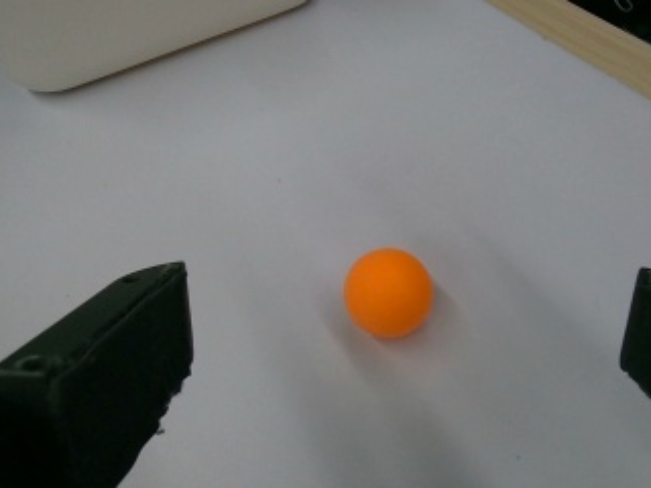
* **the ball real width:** 3.9 centimeters
